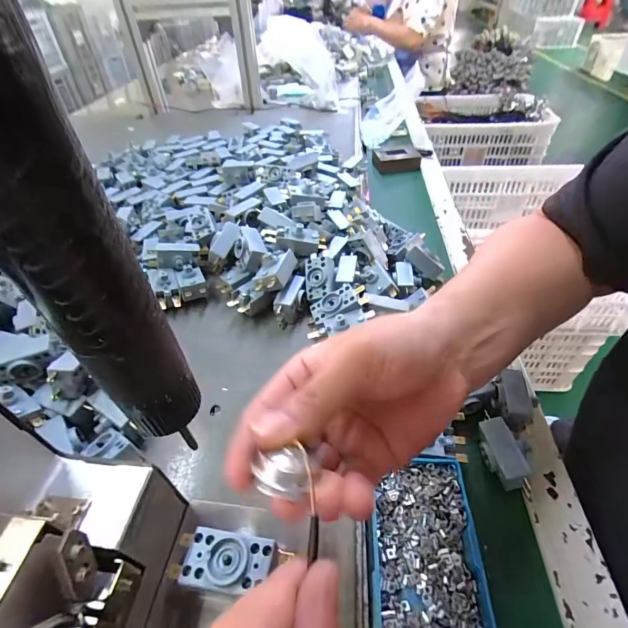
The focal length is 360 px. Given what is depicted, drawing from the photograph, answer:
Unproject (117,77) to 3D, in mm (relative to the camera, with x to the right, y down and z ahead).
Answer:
(-1206, -1449, 2235)

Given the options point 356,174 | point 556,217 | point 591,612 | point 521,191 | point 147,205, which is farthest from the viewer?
point 521,191

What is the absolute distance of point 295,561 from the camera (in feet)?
0.397

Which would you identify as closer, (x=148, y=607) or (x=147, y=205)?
(x=148, y=607)

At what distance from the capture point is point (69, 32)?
2.030 metres

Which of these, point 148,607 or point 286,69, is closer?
point 148,607

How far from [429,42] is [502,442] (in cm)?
171.4

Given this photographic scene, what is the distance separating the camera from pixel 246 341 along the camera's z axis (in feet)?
1.189

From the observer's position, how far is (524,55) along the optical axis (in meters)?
2.092

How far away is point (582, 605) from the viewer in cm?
23.0

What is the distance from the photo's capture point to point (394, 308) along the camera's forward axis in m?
0.354

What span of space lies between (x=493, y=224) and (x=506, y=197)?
0.076 meters

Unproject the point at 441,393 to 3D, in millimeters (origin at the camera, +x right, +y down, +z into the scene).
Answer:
(65, 41, 187)

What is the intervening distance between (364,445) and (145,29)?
99.2 cm

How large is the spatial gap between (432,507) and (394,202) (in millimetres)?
526

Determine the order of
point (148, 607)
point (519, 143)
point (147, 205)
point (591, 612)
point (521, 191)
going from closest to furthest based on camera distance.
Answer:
point (148, 607)
point (591, 612)
point (147, 205)
point (521, 191)
point (519, 143)

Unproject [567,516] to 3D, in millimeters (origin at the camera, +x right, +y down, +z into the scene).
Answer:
(185, 148, 266)

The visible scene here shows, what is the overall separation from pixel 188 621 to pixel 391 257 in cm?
39.6

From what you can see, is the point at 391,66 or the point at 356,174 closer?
the point at 356,174

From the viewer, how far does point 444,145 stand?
4.146 feet

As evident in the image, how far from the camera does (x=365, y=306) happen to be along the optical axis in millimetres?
351

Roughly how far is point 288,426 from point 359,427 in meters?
0.053

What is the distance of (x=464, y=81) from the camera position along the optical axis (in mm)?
2128
